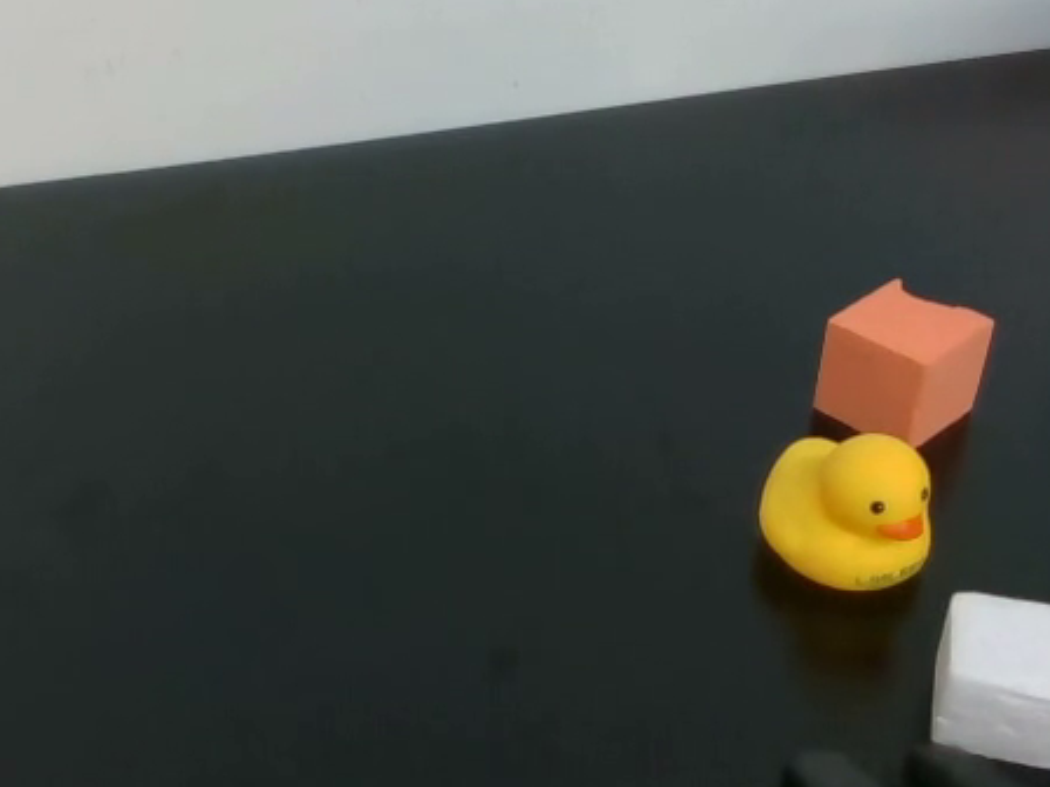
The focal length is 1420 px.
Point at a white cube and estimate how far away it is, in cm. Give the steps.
Position in the image: (1008, 671)
Endpoints: (1001, 759), (1026, 602)
Span in pixels = √((1026 − 1001)² + (759 − 602)²) = 159 px
Actual span ≈ 4.3 cm
Distance = focal length × actual span / span in pixels = 1420 × 4.3 / 159 = 38.4 cm
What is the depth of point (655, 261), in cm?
57.8
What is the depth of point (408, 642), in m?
0.43
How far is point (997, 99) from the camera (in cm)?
66.0
